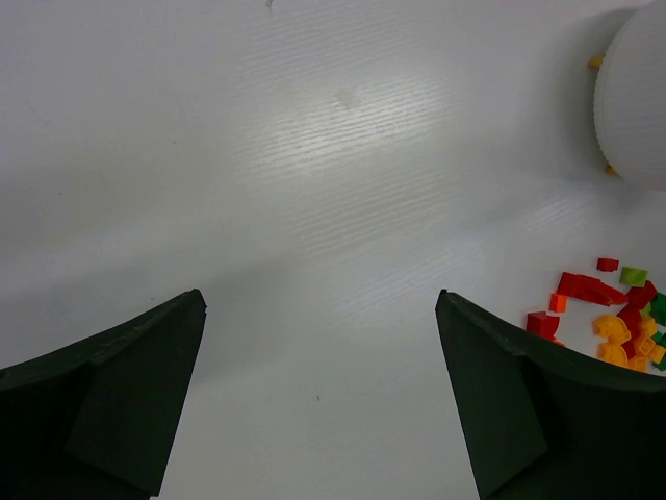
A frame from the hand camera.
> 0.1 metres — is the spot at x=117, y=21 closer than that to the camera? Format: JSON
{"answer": false}
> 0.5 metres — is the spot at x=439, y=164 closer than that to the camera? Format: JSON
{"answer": true}
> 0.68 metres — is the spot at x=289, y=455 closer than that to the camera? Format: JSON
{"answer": true}
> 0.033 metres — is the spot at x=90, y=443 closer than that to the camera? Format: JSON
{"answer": false}
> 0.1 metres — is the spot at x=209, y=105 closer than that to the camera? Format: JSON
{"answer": false}
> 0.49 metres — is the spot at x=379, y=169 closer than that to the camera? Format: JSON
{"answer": true}
